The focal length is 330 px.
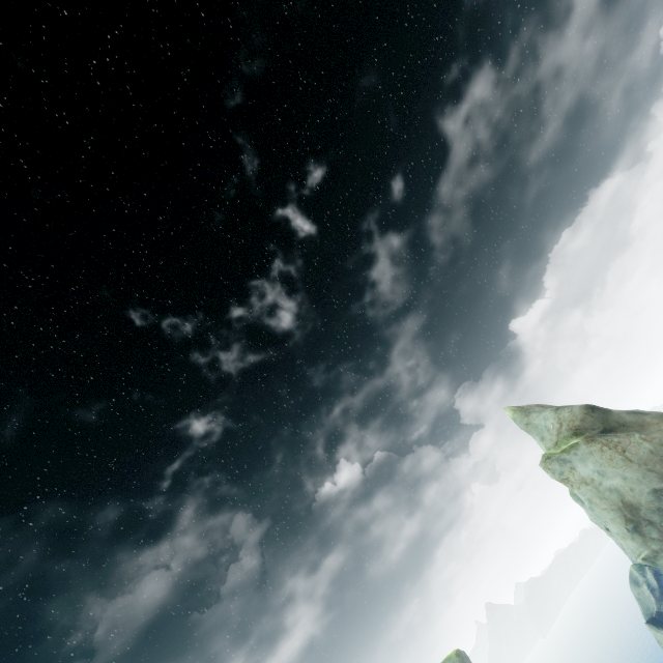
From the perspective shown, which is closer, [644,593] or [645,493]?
[645,493]

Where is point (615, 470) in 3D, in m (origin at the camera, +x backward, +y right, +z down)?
(-31.38, 26.91, 13.19)

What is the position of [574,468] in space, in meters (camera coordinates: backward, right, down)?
(-34.19, 25.05, 14.16)

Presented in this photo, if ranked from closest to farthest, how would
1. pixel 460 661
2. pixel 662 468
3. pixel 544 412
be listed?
pixel 662 468
pixel 544 412
pixel 460 661

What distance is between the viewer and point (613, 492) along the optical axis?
31.2m

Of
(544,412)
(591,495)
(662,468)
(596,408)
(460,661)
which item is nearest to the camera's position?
(662,468)

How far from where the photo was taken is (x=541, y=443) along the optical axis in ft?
126

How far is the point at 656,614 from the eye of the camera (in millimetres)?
38531

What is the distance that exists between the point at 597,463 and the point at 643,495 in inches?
153

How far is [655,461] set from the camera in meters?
29.9

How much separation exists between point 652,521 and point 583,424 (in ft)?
30.7

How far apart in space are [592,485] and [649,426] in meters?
7.93

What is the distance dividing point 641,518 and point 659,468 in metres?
4.68

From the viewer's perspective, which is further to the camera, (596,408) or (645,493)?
(596,408)

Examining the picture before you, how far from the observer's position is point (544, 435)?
3816 centimetres

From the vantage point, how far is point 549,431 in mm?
37719

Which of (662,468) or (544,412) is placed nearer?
(662,468)

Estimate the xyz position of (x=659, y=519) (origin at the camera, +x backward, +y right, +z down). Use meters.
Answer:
(-28.69, 28.37, 16.27)

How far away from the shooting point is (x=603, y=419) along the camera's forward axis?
1377 inches

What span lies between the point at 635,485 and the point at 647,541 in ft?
14.6

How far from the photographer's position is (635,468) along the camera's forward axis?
99.9ft

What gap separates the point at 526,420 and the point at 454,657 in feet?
121

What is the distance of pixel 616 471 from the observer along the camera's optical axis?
103 feet
